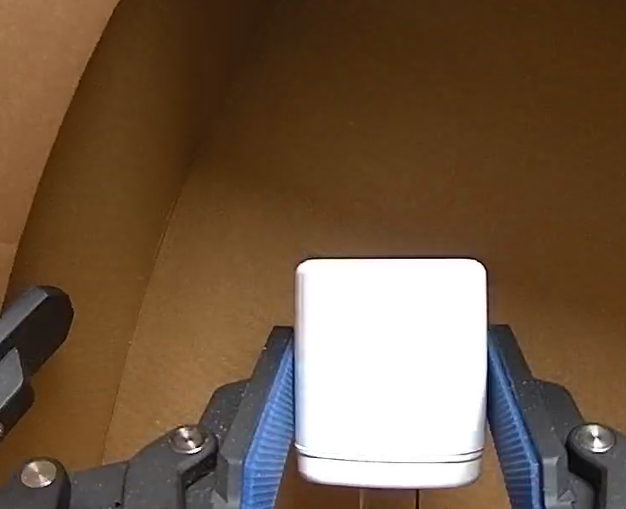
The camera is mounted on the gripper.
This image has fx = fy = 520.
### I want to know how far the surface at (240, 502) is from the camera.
roughly 8 centimetres

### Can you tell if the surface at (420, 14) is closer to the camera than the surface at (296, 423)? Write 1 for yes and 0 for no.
0

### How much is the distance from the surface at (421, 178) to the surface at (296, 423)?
roughly 8 centimetres

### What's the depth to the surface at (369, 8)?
roughly 15 centimetres

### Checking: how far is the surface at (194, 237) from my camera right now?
roughly 17 centimetres

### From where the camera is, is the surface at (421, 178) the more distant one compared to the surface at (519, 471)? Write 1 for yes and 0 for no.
1

